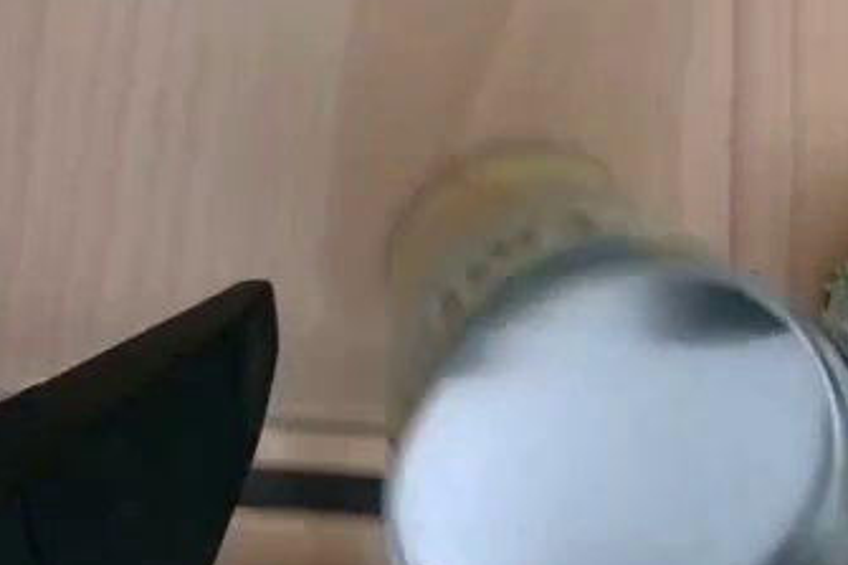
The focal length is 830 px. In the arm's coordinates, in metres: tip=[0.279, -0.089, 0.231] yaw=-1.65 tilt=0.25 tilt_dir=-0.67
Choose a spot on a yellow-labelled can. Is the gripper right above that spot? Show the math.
Yellow-labelled can: at (608, 393)
Going straight down, the gripper lands at: (579, 309)
Gap right in the image ≈ 0.004 m
Gap up in the image ≈ -0.011 m
Image right, in the arm's axes = (cos(yaw), sin(yaw)) = (cos(-1.65), sin(-1.65)) = (-0.079, -0.997)
Image up, in the arm's axes = (-sin(yaw), cos(yaw)) = (0.997, -0.079)
Move = gap right * image right + gap up * image up = 0.004 * (-0.079, -0.997) + (-0.011) * (0.997, -0.079) = (-0.011, -0.003) m
Goal = tip + move = (0.279, -0.089) + (-0.011, -0.003) = (0.268, -0.092) m
Length of the move = sqrt((-0.011)^2 + (-0.003)^2) = 0.011 m
Lined up (within 0.02 m)? 0.011 < 0.02, so yes
